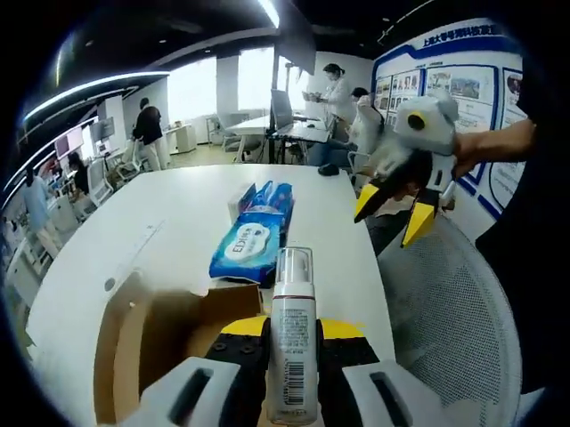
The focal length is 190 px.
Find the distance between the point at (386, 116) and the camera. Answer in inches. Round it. 96 in.
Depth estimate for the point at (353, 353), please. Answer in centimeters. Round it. 7 cm.
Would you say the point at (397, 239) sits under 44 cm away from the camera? Yes.
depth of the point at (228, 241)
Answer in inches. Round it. 14 in.
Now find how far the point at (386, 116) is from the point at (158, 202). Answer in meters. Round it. 3.32 m.
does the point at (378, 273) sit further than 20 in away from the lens No.
